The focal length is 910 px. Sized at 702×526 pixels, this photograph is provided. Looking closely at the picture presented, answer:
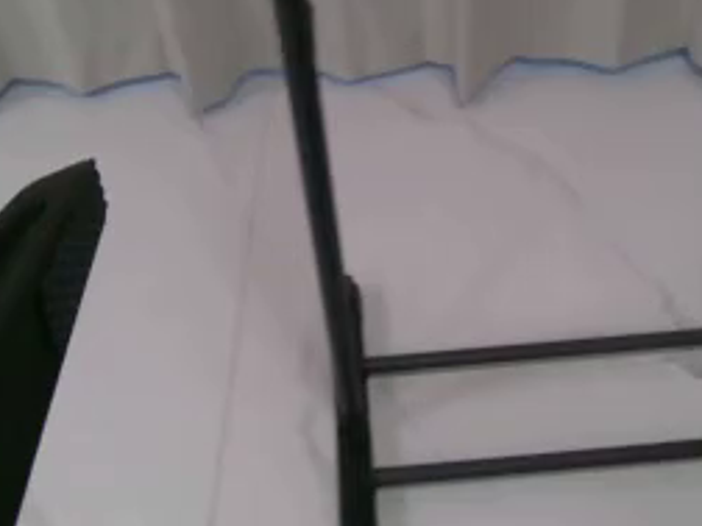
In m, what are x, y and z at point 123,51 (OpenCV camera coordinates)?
(-0.360, -0.338, 1.434)

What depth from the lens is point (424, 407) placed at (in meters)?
1.015

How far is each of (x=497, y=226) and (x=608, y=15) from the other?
409 millimetres

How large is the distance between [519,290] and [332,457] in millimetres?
322

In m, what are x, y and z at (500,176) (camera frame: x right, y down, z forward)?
(0.215, -0.123, 1.277)

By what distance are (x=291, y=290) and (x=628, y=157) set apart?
0.530 meters

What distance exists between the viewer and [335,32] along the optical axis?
4.470 ft

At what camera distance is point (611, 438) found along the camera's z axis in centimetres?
97.0

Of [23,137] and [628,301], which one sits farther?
[23,137]

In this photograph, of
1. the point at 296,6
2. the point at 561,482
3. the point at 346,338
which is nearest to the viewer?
the point at 296,6

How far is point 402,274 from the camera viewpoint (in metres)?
1.161

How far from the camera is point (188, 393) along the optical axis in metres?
1.053

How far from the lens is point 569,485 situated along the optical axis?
937 mm

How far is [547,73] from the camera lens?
143.9cm

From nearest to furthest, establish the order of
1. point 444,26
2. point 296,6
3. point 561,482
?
point 296,6, point 561,482, point 444,26

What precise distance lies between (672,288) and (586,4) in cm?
49.1

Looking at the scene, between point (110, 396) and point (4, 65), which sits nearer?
point (110, 396)

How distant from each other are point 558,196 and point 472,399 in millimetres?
363

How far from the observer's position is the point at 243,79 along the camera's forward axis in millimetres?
1469

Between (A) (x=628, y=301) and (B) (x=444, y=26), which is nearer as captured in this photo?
(A) (x=628, y=301)

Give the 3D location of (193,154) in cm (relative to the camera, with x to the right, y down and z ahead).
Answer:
(-23.4, -16.3, 135.9)

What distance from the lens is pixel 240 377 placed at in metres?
1.063

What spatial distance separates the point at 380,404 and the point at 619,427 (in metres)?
0.263
